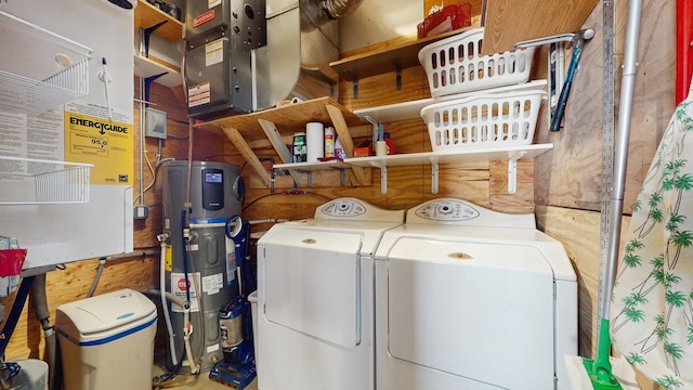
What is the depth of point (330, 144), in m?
1.752
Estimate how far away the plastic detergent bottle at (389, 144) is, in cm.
158.7
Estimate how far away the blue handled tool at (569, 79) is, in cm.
93.0
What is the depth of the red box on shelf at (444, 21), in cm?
141.2
